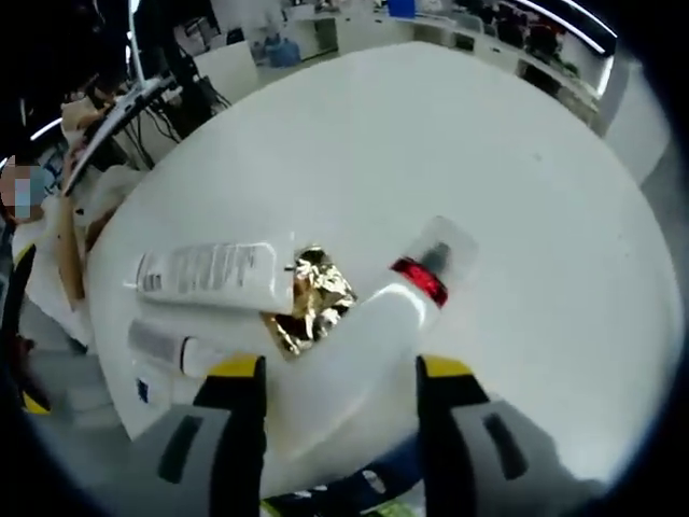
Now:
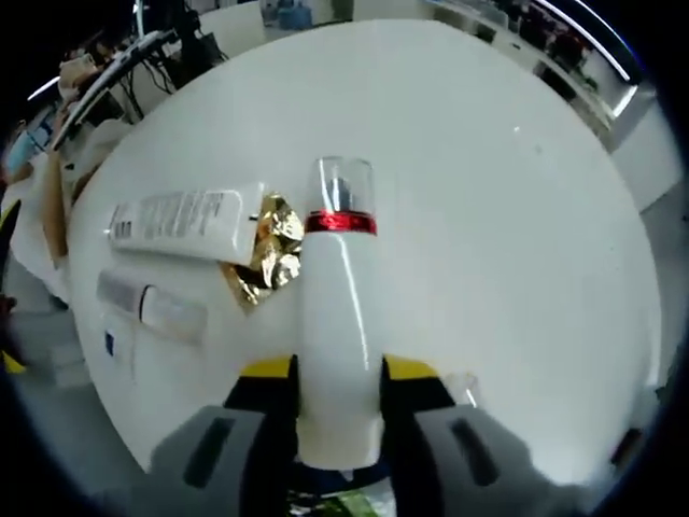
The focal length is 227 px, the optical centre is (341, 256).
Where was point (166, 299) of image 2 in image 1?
[207, 350]
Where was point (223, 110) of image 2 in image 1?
[238, 159]
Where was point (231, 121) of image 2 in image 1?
[249, 170]
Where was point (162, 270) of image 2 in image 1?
[197, 321]
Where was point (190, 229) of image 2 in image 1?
[226, 281]
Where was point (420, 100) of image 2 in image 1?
[424, 132]
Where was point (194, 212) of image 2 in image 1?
[228, 265]
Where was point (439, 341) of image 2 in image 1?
[474, 361]
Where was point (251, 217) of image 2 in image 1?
[286, 267]
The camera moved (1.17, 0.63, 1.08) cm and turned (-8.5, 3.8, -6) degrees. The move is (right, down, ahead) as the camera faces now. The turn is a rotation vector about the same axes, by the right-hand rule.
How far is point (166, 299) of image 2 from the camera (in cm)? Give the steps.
Same point in image 1: (207, 350)
Lens distortion: too large to triangulate
Depth ≈ 11.0 cm
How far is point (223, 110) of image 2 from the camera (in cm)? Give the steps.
Same point in image 1: (238, 159)
Lens distortion: too large to triangulate
Depth ≈ 19.3 cm
